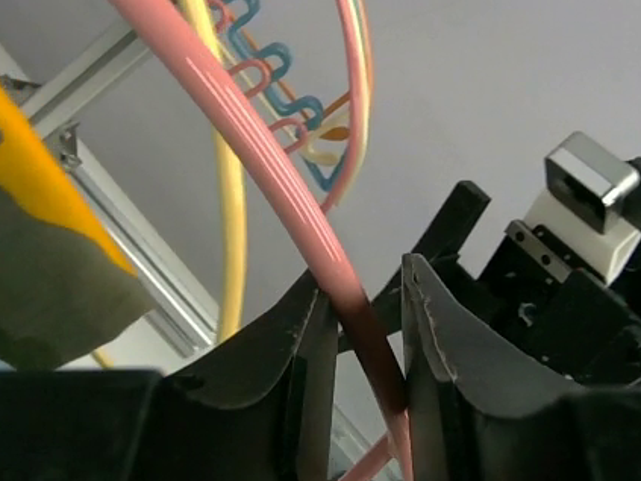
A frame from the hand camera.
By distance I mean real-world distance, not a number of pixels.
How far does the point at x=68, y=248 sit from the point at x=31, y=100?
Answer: 17.9 inches
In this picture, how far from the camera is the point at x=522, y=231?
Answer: 13.1 inches
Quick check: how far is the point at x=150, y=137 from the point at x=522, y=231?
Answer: 22.2 inches
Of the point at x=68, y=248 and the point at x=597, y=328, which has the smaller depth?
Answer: the point at x=68, y=248
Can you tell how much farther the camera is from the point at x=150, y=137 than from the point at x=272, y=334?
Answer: 26.5 inches
